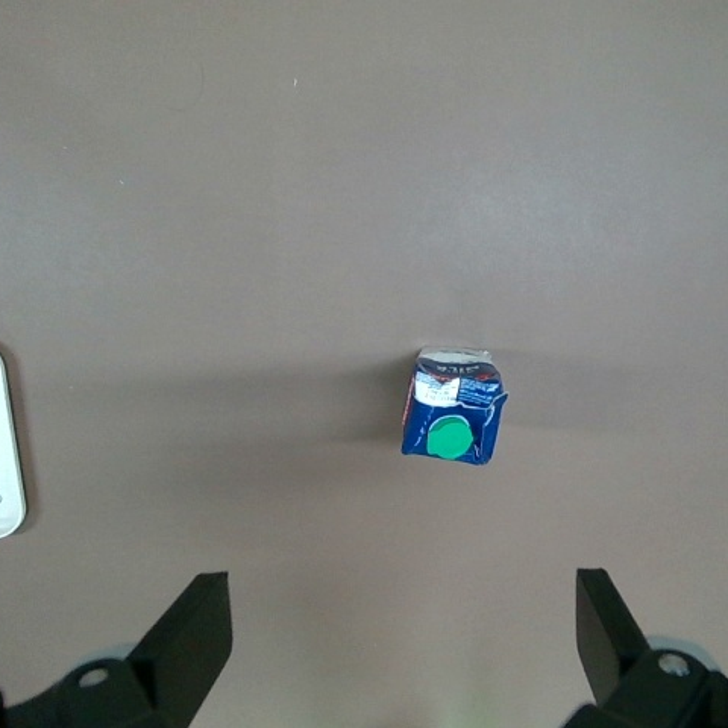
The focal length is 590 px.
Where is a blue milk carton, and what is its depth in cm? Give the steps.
Pixel: (457, 393)
Endpoints: (408, 397), (501, 410)
Apparent span = √((501 - 408)² + (410 - 397)²) = 94 px
Physical span ≈ 7.1 cm
Distance = focal length · physical span / apparent span = 590 · 7.1 / 94 = 44.6 cm
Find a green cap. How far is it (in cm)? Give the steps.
Pixel: (449, 433)
Endpoints: (428, 437), (472, 437)
Apparent span = 472 - 428 = 44 px
Physical span ≈ 3.2 cm
Distance = focal length · physical span / apparent span = 590 · 3.2 / 44 = 42.9 cm
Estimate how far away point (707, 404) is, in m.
0.64
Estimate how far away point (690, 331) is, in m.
0.63
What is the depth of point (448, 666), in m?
0.68
